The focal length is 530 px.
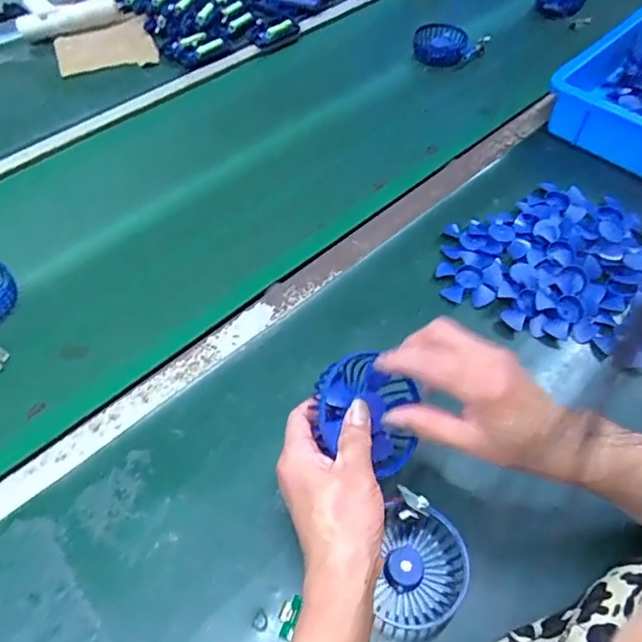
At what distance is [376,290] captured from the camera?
575mm

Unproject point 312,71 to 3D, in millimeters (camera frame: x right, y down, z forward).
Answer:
(-14, -426, 905)

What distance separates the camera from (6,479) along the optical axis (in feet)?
1.533

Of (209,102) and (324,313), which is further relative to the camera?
(209,102)

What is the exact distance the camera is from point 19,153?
2.435 feet

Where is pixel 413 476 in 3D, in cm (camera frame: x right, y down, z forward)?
(8.3, 13.9, 47.5)

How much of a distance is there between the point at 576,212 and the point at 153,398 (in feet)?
1.744

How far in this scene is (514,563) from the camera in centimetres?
44.3

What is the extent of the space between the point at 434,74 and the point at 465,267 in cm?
45.1

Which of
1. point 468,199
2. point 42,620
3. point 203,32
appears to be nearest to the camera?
point 42,620

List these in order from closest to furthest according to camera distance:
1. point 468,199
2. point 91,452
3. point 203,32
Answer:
point 91,452
point 468,199
point 203,32

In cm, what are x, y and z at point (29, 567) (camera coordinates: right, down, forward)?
(-23.2, 19.7, 42.3)

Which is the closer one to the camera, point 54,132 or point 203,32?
point 54,132

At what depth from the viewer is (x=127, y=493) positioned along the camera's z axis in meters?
0.459

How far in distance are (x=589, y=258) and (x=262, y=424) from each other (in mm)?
408

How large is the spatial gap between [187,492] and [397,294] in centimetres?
29.2

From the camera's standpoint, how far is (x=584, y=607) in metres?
0.318

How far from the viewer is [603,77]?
78.1cm

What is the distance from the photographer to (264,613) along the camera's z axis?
0.408 meters

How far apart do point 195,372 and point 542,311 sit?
1.198 feet

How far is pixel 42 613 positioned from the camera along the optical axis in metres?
0.405

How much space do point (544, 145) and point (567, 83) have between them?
80 mm

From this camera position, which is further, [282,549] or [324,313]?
[324,313]
